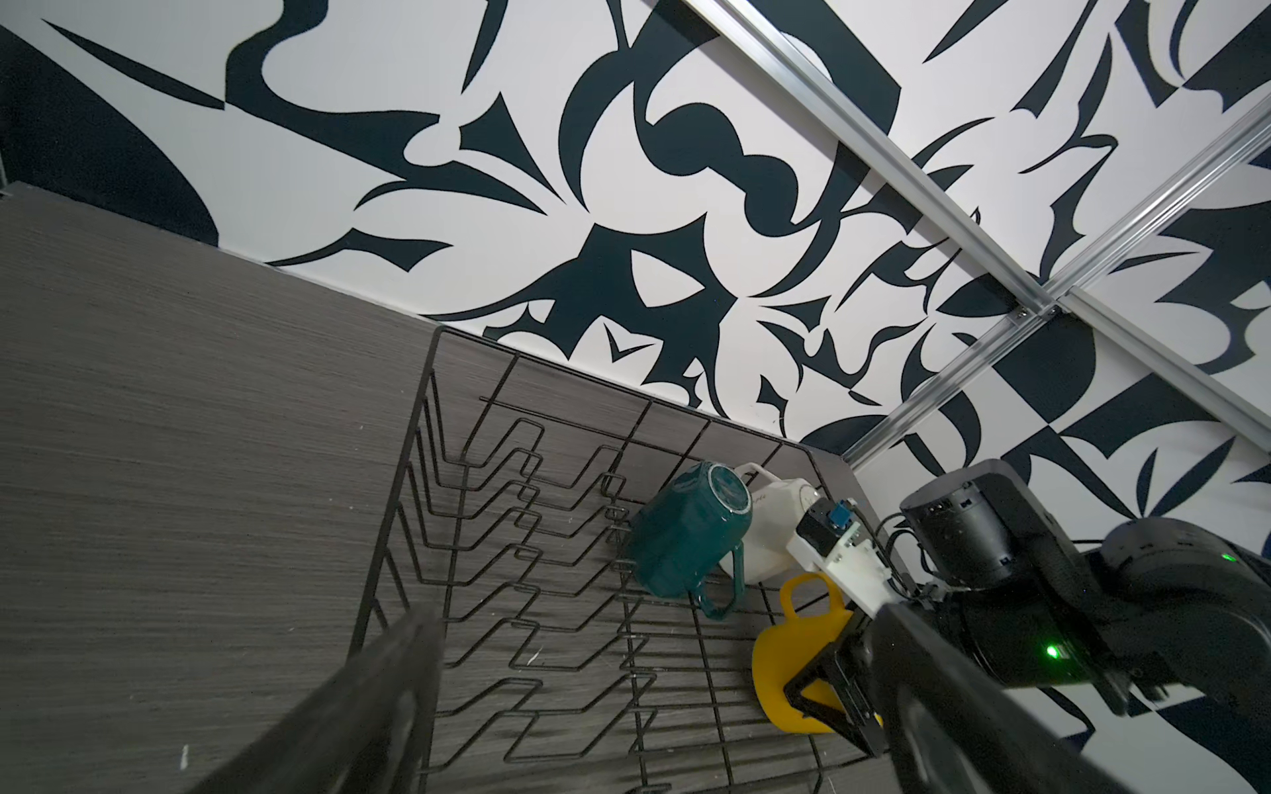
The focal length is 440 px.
How broad is the teal mug seen at (690, 525)?
Answer:
105mm
depth of the teal mug seen at (690, 525)
Answer:
377mm
Can you estimate how far the teal mug seen at (690, 525) is from the dish rack seen at (598, 690)?
Answer:
142mm
